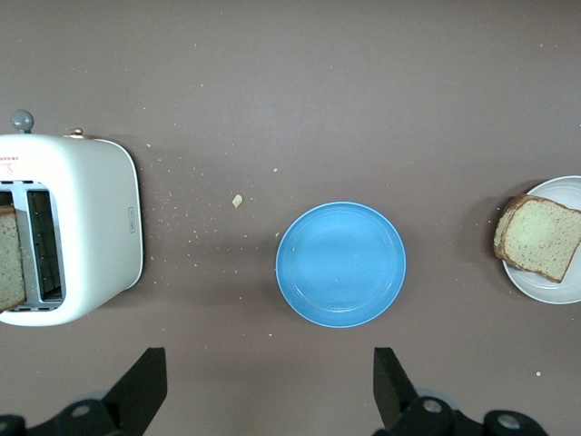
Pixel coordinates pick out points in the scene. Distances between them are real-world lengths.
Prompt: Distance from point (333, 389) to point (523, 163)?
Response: 47.1 cm.

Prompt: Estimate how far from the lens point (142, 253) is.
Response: 54.1 cm.

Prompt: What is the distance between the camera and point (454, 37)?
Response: 50.6 cm.

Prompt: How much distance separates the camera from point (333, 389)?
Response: 59.2 cm.

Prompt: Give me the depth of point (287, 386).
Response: 59.2 cm.

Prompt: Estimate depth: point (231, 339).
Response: 58.0 cm.

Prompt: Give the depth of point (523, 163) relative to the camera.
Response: 53.3 cm.

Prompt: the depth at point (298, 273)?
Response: 55.5 cm.

